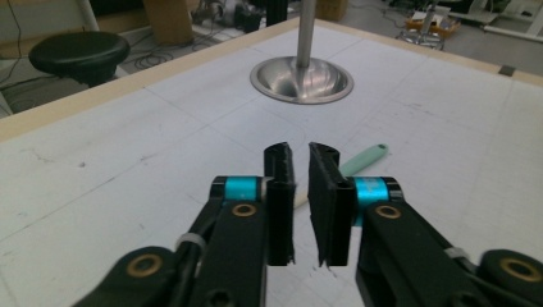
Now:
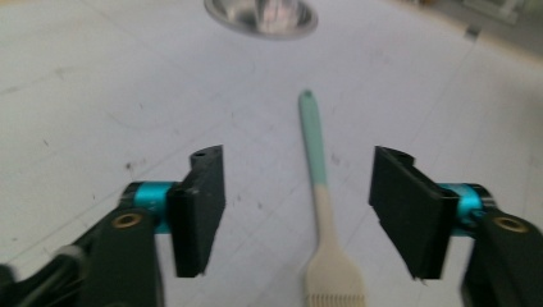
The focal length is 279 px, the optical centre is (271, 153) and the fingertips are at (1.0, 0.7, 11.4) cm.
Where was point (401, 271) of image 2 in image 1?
out of view
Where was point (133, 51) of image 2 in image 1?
[199, 132]
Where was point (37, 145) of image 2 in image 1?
[135, 229]
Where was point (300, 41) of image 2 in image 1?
[339, 102]
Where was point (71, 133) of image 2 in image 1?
[160, 216]
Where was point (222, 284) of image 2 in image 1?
out of view
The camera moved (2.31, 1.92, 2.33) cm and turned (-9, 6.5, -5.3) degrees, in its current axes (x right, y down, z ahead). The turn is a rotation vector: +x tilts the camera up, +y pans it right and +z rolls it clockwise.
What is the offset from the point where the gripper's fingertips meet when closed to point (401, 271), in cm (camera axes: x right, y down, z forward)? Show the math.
In image 1: out of view, so can't triangulate
Estimated depth ≈ 16.7 cm
Right of the camera = (x - centre x) * depth / focal length = (401 - 271) * 16.7 / 279 = 7.8 cm
Down from the camera = (y - centre y) * depth / focal length = (271 - 153) * 16.7 / 279 = 7.1 cm
Offset = (right, down, depth) - fingertips = (7.8, 7.1, 16.7) - (1.0, 0.7, 11.4) = (6.8, 6.4, 5.3) cm
Between the fingers? no
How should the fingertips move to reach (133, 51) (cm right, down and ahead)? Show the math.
In image 1: (199, 132)
Lens distortion: small
With the camera's turn undone = (199, 132) rotated by (9, -6.5, 5.3) degrees = (166, 77)
Parallax in x = 166 - 133 = 33 px
Pixels from centre = 166 - 271 = -105 px
Depth = (focal length * move right - pixels from centre * move ahead) / parallax = (279 * 2.31 - (-105) * 2.33) / 33 = (644.49 - (-244.65)) / 33 = 889.14 / 33 = 26.9 cm
Right of the camera = (x - centre x) * depth / focal length = (133 - 271) * 26.9 / 279 = -13.3 cm
Down from the camera = (y - centre y) * depth / focal length = (51 - 153) * 26.9 / 279 = -9.8 cm
Offset = (right, down, depth) - fingertips = (-13.3, -9.8, 26.9) - (1.0, 0.7, 11.4) = (-14.3, -10.5, 15.5) cm
Between the fingers? no
